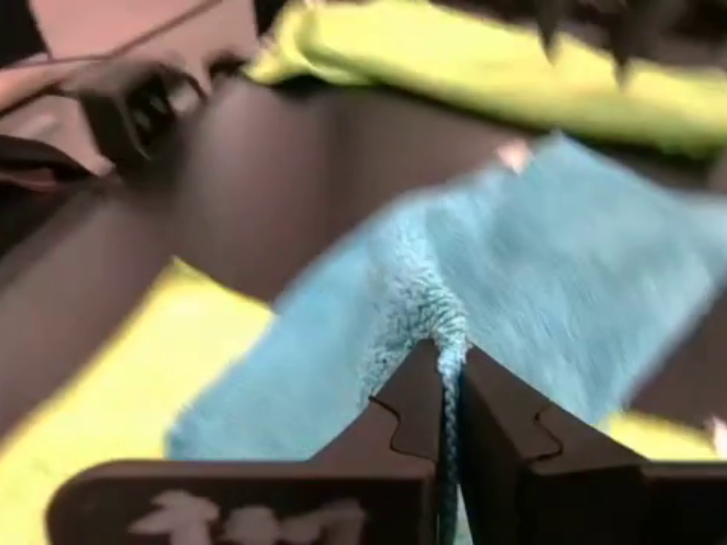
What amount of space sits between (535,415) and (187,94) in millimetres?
344

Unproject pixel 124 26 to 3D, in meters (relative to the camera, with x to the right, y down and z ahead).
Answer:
(-1.172, -1.215, 2.485)

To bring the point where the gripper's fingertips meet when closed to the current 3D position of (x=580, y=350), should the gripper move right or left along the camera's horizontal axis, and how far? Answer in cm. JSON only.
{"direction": "right", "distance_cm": 7.5}

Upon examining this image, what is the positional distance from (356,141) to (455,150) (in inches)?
2.58

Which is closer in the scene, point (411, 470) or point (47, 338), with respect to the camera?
point (411, 470)

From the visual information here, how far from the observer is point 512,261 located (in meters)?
0.239

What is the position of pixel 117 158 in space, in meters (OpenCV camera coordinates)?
(-0.139, -0.065, 0.287)

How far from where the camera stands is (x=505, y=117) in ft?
1.182

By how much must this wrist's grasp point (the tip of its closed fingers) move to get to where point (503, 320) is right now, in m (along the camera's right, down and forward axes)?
(0.044, 0.002, 0.103)

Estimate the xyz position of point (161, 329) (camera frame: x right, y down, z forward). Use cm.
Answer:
(-8.2, 2.3, 20.5)

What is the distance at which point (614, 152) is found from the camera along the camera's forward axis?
332mm

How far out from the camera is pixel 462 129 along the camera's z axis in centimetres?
34.4

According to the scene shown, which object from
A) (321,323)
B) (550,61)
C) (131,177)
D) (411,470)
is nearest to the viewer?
(411,470)

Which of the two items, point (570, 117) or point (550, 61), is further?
point (550, 61)

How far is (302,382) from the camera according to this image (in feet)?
0.609

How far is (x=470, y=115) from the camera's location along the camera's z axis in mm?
360

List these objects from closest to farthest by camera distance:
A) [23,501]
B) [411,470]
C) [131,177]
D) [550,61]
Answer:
[411,470] < [23,501] < [131,177] < [550,61]

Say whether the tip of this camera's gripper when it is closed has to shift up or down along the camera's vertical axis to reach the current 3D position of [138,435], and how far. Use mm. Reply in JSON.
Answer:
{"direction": "down", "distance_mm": 37}

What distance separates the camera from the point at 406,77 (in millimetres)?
376

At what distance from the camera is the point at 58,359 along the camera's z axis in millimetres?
199

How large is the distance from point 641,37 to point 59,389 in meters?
0.342

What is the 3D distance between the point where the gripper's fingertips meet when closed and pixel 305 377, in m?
0.091

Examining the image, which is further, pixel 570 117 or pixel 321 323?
pixel 570 117

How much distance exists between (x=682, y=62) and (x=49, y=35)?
107.73 inches

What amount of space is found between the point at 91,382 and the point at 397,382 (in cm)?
15.3

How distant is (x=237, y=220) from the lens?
0.865 ft

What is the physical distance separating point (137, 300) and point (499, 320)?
159mm
